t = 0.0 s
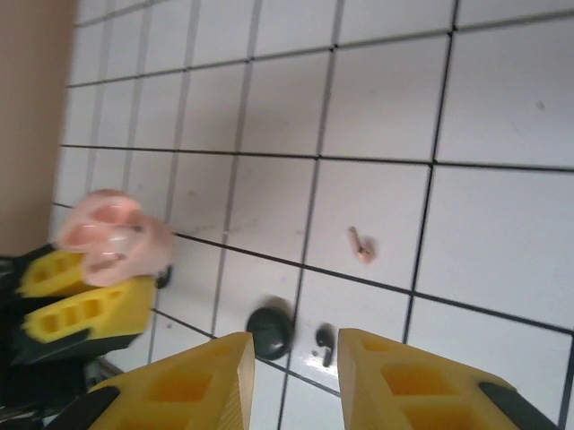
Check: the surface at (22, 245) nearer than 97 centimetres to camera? yes
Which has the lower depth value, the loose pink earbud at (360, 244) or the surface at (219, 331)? the loose pink earbud at (360, 244)
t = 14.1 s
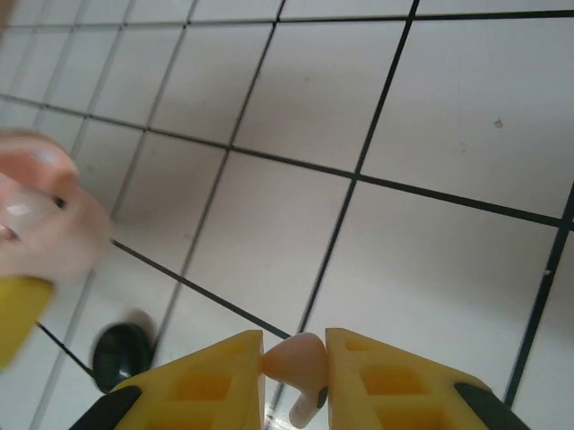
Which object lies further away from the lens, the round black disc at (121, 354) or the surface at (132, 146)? the surface at (132, 146)
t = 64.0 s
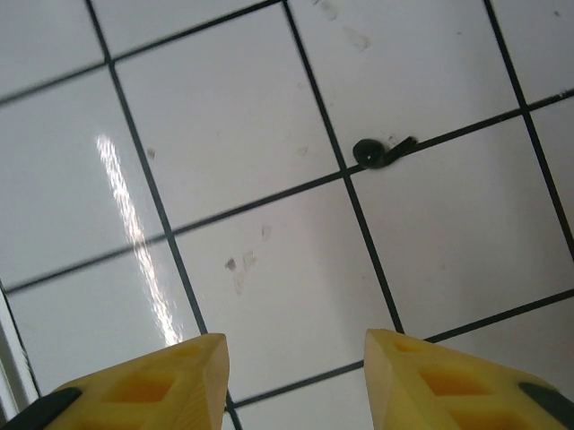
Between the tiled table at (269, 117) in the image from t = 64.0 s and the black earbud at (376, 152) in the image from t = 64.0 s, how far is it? 6.0 centimetres
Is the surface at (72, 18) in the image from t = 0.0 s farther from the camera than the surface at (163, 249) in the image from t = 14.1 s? yes
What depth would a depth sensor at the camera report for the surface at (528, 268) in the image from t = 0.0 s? 23.0 centimetres
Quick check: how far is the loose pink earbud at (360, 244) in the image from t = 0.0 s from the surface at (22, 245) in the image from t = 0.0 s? 63.5 centimetres
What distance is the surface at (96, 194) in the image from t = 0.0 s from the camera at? 17.0 centimetres
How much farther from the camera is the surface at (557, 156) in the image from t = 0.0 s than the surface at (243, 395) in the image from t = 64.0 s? 3.3 centimetres
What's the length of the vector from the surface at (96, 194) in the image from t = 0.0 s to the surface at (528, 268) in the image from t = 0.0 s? 26.2 centimetres
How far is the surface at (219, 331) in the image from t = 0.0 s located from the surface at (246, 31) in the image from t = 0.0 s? 32.4 centimetres
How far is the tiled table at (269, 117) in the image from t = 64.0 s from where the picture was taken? 18.9 centimetres
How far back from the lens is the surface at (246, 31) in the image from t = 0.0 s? 37.9 centimetres
